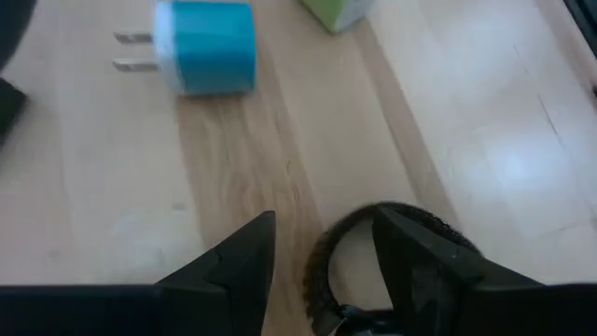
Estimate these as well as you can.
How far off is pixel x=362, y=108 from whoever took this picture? Pixel x=362, y=108 is at a depth of 13.7cm.
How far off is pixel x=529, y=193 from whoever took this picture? Pixel x=529, y=193 is at a depth of 14.0cm.
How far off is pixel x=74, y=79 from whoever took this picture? Pixel x=74, y=79 is at a depth of 11.9cm.
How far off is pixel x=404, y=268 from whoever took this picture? Pixel x=404, y=268 is at a depth of 8.2cm.
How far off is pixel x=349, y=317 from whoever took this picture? Pixel x=349, y=317 is at a depth of 10.8cm.
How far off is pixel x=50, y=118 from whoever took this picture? Pixel x=50, y=118 is at a depth of 11.4cm.
